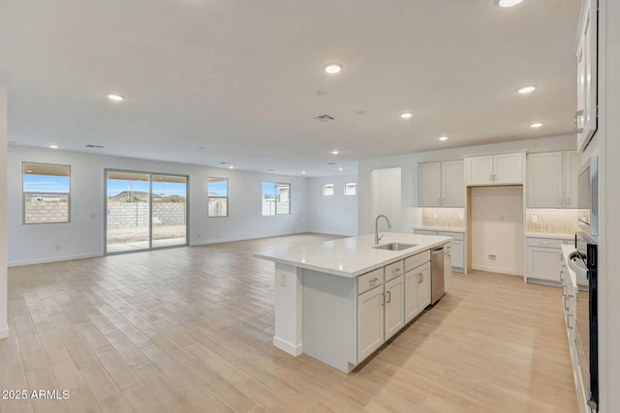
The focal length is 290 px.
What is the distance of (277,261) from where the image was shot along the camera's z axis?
2678 millimetres

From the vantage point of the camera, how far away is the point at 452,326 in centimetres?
329

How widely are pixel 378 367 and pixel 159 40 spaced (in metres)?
3.12

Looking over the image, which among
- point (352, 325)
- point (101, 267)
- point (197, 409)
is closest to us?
point (197, 409)

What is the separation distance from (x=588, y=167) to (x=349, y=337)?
1871mm

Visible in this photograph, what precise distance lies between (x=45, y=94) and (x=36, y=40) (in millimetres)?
1422

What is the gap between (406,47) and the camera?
7.32 feet

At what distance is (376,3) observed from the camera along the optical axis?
1742 mm

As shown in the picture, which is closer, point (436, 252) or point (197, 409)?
point (197, 409)

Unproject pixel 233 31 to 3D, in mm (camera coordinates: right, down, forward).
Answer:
(-532, -1226, 2029)

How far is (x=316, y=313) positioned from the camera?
2584mm

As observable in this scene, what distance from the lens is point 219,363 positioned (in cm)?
255

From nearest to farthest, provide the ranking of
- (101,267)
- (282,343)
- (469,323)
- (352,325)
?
1. (352,325)
2. (282,343)
3. (469,323)
4. (101,267)

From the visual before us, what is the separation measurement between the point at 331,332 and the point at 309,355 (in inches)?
15.1

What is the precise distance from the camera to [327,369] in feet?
8.00

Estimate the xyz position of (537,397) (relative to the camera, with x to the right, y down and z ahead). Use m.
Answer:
(1.66, 1.39, 2.12)

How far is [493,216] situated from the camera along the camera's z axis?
19.2 ft

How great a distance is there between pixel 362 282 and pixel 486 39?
2.05 m

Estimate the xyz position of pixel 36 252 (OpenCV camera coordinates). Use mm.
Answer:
(-6136, 1043, 6508)

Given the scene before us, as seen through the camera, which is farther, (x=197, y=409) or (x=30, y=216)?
(x=30, y=216)

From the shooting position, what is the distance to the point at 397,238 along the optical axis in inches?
163

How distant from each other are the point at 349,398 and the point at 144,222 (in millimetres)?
7987

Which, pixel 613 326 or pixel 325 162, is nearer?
pixel 613 326
